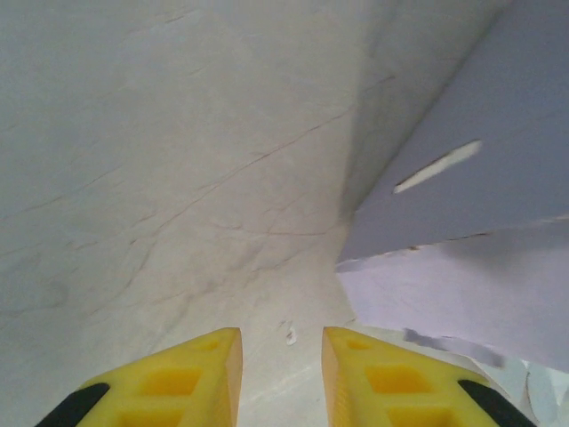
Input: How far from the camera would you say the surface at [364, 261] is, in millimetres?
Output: The depth is 145 mm.
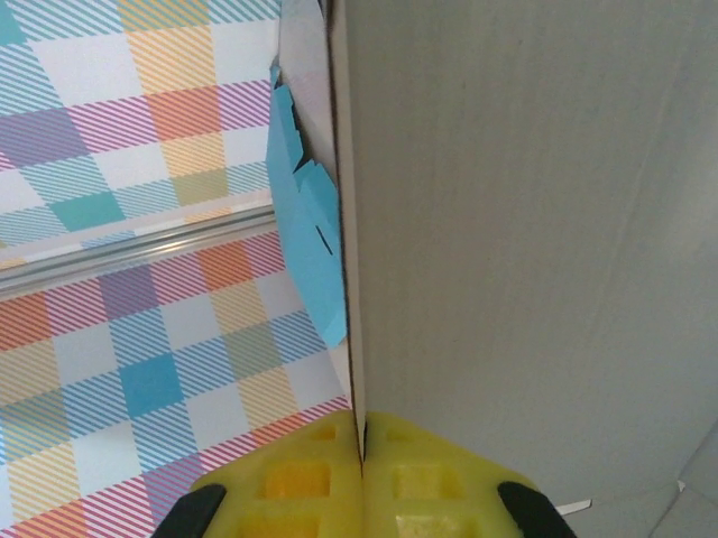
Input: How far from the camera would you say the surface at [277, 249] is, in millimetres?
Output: The depth is 876 mm.
